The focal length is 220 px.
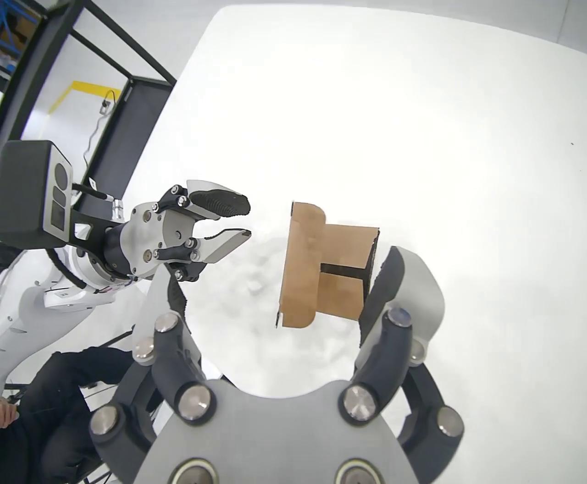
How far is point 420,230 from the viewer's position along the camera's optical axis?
0.26 meters

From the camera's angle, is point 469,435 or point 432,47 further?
point 432,47

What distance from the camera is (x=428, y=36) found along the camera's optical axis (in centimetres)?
27.9

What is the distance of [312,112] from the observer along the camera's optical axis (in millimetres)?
336

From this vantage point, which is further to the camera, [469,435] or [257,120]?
[257,120]

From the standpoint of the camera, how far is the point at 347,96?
1.038 ft

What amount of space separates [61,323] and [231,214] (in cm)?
28.5

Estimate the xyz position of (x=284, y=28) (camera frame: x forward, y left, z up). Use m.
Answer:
(0.377, -0.005, 0.389)

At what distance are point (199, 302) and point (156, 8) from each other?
245.6 cm

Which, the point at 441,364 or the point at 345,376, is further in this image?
the point at 345,376

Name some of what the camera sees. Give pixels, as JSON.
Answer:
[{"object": "carton", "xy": [321, 269]}]

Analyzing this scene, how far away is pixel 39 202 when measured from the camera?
130 mm

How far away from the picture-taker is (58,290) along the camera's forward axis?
25.0 centimetres

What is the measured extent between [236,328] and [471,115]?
42.5cm

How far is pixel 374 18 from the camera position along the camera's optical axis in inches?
12.34

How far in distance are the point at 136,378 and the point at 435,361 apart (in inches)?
11.14

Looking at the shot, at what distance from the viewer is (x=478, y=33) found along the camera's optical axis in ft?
0.83

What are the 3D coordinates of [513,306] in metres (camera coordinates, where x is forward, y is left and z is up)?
(0.212, -0.242, -0.067)
